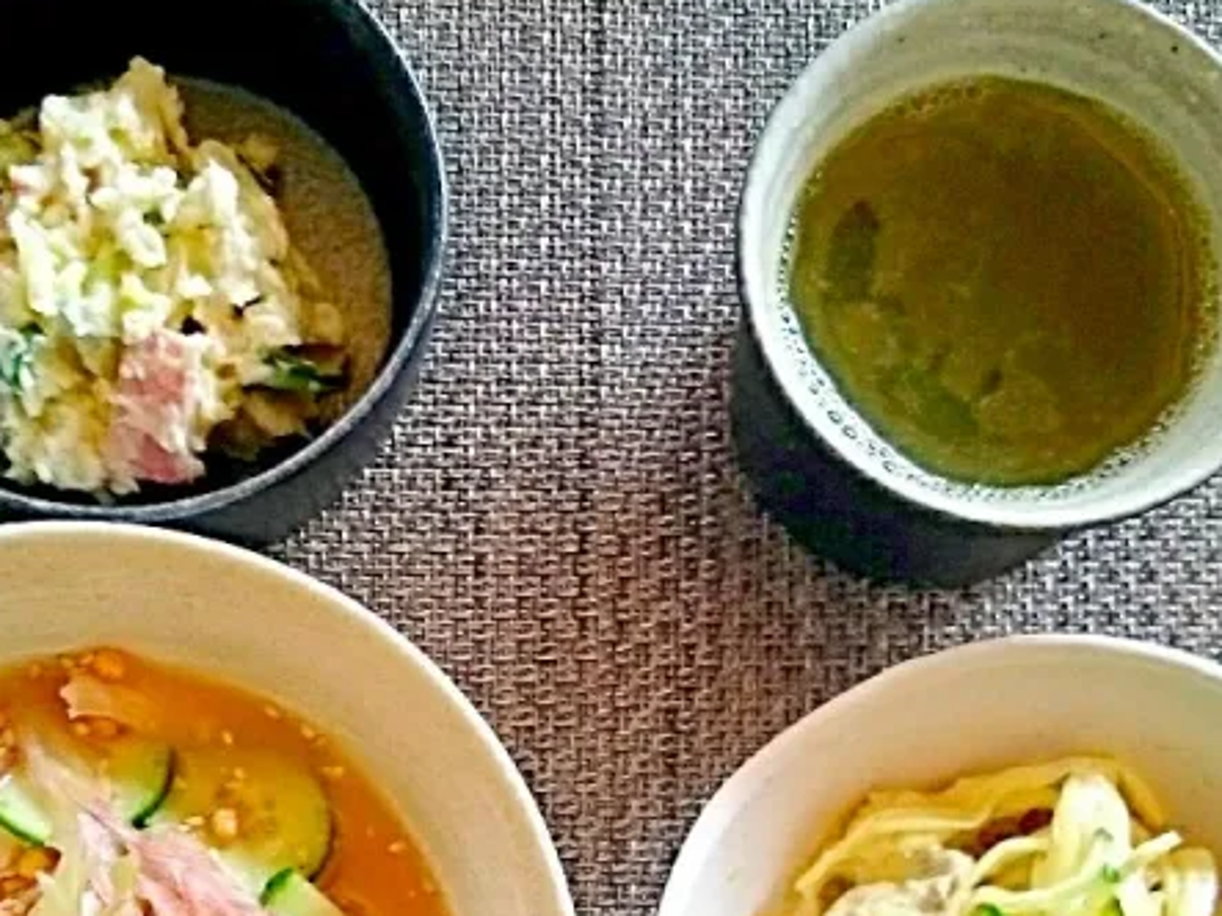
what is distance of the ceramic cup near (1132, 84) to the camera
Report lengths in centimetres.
Roughly 58.5 cm from the viewpoint.
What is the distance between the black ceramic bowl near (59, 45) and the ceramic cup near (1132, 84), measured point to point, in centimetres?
It comes to 19.3 cm.
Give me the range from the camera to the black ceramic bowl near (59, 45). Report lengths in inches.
Depth: 24.0 in.
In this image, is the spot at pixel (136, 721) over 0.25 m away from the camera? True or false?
True
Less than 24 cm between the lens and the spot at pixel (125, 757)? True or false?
False
